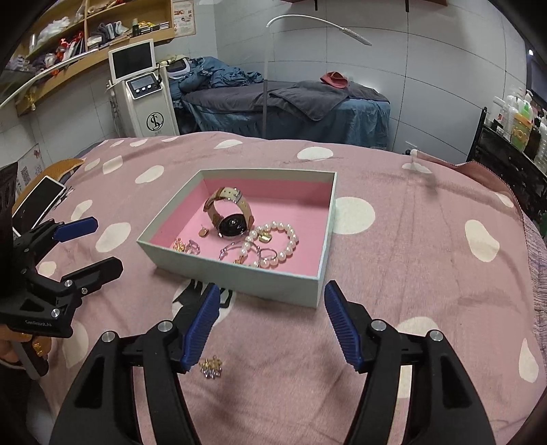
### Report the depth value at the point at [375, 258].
0.195m.

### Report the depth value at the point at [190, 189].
0.276m.

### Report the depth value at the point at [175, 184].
0.345m.

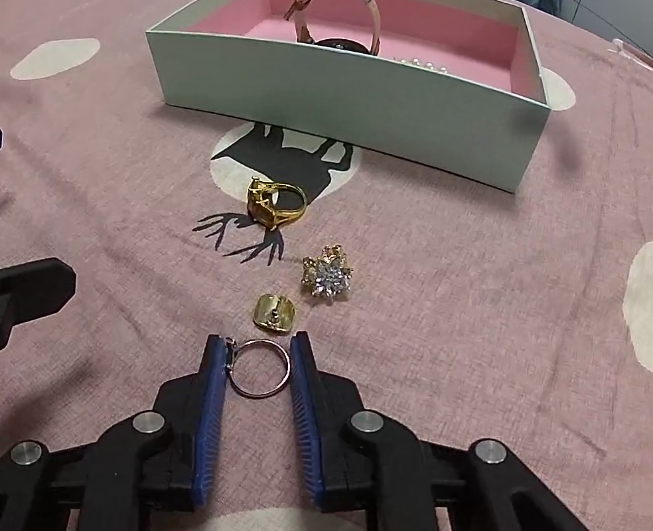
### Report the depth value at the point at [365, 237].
0.156m.

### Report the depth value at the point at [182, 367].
0.118m.

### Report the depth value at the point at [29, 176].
0.156m.

